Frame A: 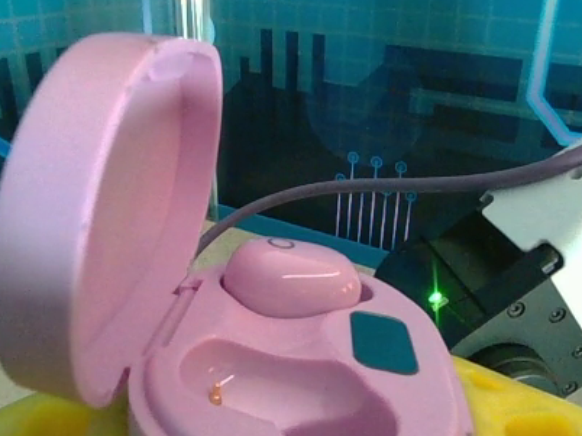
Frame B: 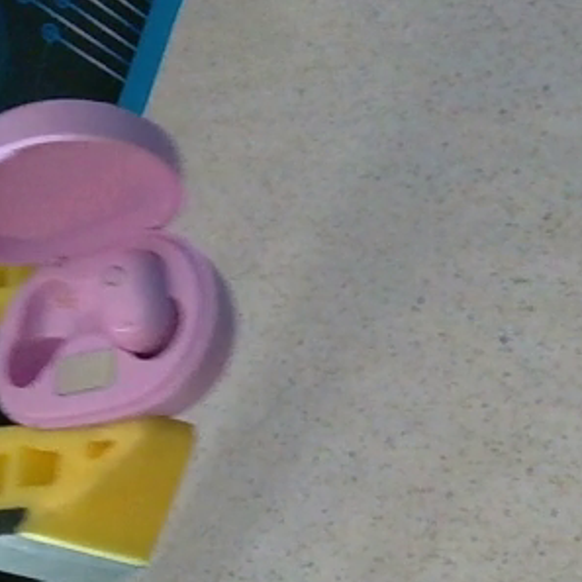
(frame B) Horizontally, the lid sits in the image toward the left.
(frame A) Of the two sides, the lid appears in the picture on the left.
